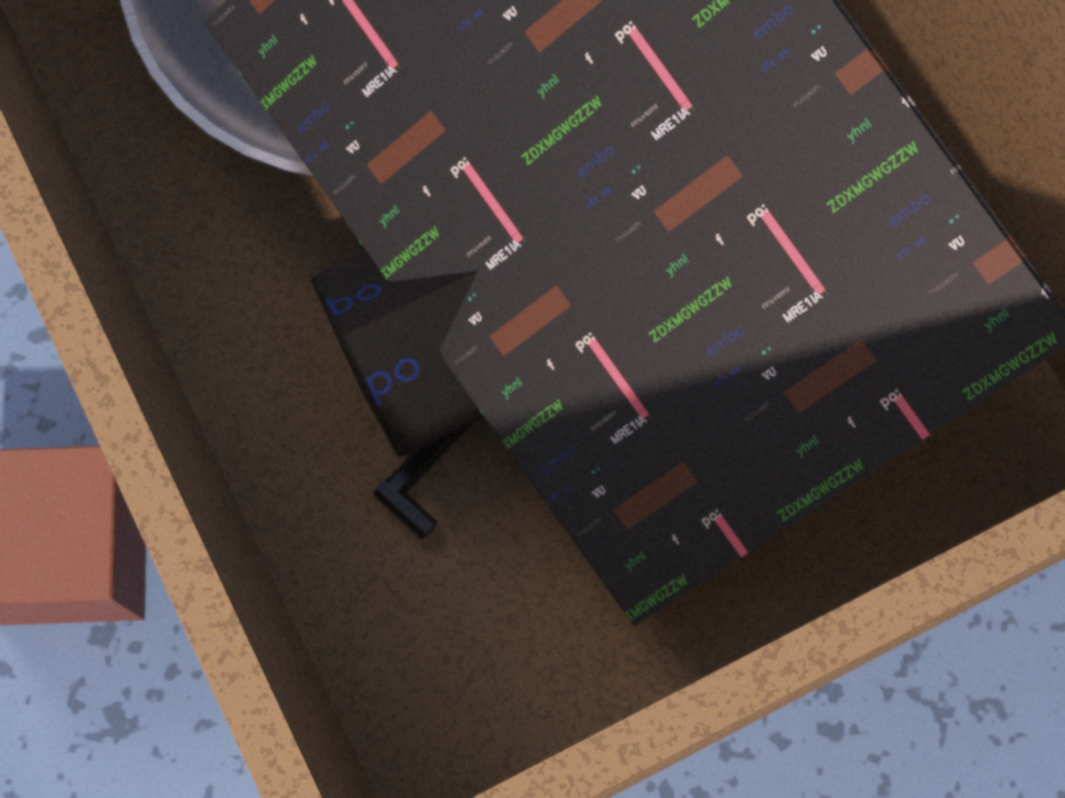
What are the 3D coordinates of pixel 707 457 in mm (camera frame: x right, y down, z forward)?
(47, 16, 465)

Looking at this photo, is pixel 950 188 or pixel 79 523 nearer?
pixel 950 188

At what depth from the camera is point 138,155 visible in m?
0.547

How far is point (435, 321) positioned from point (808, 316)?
10.3 cm

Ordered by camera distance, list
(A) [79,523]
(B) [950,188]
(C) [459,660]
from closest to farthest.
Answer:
(B) [950,188]
(A) [79,523]
(C) [459,660]

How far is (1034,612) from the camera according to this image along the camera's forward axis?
20.23 inches

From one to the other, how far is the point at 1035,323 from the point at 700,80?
0.104 meters

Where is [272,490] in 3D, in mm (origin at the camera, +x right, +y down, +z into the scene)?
(-78, 28, 519)

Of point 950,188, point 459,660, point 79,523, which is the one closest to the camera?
point 950,188

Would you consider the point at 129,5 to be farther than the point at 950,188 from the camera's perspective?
Yes

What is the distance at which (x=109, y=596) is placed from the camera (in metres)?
0.470

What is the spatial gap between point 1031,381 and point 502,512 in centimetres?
16.6

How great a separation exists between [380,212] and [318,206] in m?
0.066

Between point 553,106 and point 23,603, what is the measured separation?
0.197 meters

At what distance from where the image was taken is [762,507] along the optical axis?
0.463 metres

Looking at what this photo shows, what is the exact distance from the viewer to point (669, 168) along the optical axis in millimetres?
453

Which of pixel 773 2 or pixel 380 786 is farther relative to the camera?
pixel 380 786

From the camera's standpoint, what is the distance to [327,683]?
0.504 meters

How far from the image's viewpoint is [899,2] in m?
0.512

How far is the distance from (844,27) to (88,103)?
250 millimetres

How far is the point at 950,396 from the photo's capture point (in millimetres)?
441

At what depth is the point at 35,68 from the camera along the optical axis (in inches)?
21.84

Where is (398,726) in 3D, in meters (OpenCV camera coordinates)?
(-0.039, 0.095, 0.501)
